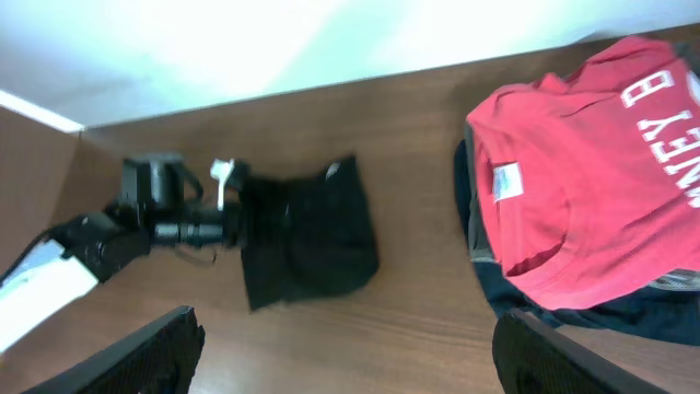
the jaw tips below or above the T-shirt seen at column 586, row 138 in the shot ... below
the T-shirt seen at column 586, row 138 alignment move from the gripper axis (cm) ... right 24.6, down 2.6
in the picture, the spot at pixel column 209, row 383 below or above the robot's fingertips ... below
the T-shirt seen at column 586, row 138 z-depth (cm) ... 36.4
